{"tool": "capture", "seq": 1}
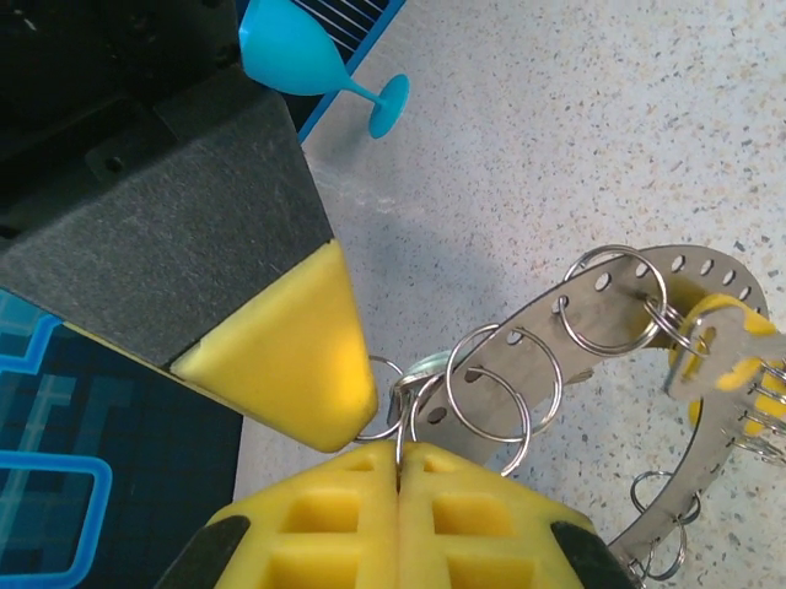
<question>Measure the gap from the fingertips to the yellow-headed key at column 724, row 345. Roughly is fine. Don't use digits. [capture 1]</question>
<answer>three inches</answer>
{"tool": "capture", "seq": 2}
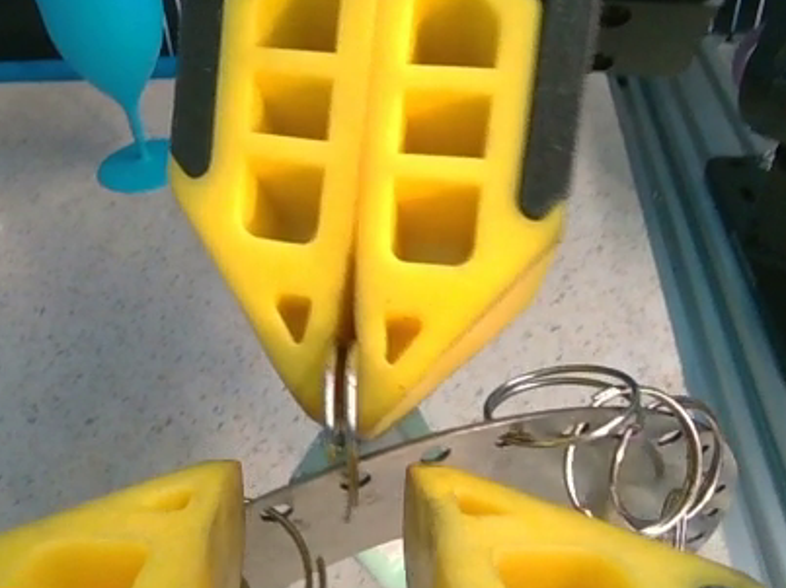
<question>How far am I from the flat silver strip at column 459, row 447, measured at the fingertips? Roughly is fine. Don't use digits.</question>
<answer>one inch</answer>
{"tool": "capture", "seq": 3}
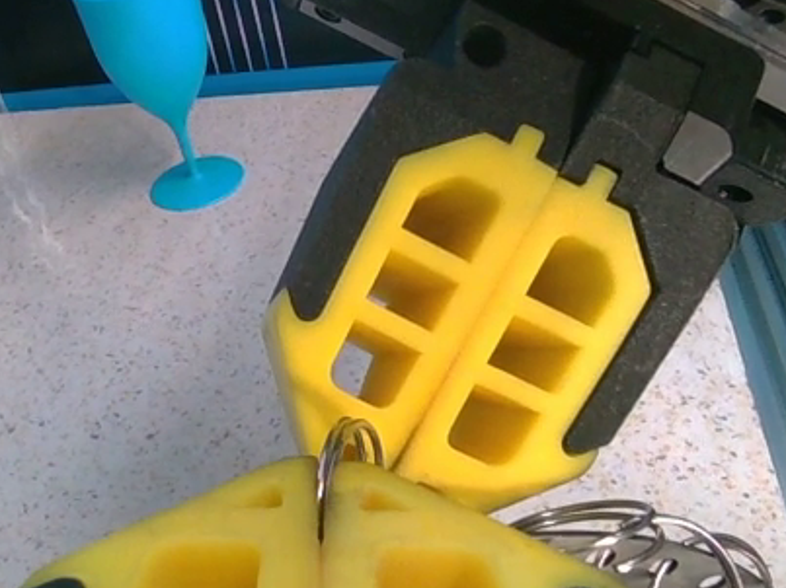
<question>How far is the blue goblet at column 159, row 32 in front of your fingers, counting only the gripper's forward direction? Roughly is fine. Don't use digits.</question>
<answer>sixteen inches</answer>
